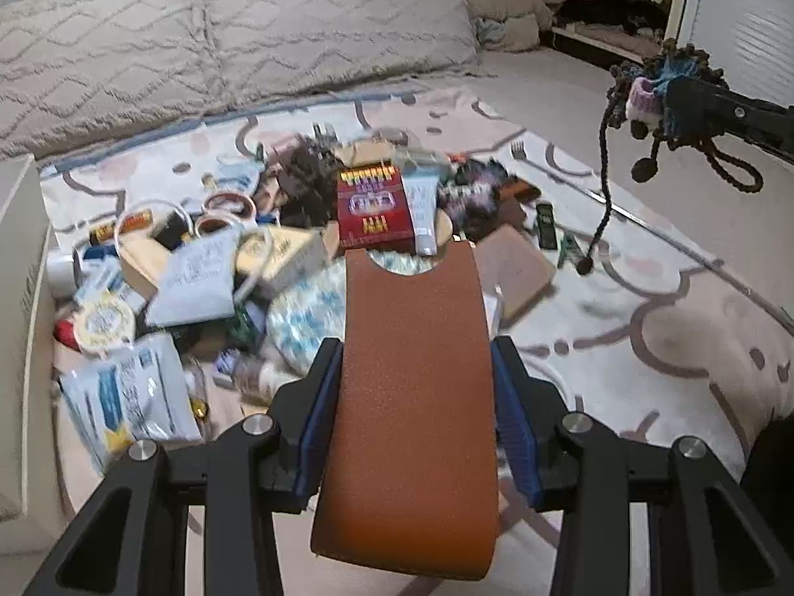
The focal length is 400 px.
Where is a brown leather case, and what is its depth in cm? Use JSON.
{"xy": [408, 497], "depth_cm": 8.4}
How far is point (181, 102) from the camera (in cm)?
59.7
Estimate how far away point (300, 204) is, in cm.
35.7
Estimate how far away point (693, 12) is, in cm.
82.6
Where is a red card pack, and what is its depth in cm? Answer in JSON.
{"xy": [372, 198], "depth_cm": 31.7}
